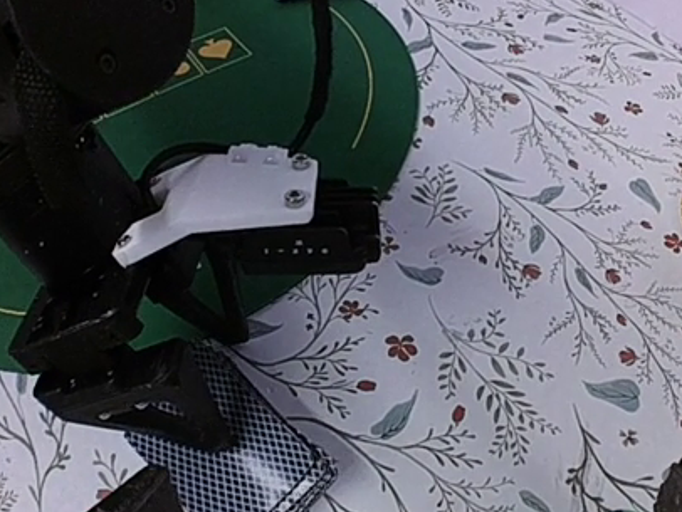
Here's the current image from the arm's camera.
Estimate how far from the lens pixel (445, 444) is. (in inches) Roughly is fine.

11 inches.

Need depth of pixel (445, 346) from the camera. (in inches) Roughly is fine.

It's 12 inches away.

State how much farther from the camera pixel (546, 49) is than pixel (373, 141). (in inches) Roughly is fine.

3 inches behind.

the depth at pixel (267, 205), in inches? Roughly is fine.

Roughly 8 inches from the viewpoint.

How far is pixel (146, 267) from where the picture was taken, in inches? Roughly is fine.

About 8 inches from the camera.

Estimate how far from the lens pixel (659, 118) is. (in inches) Roughly is fine.

Roughly 16 inches.

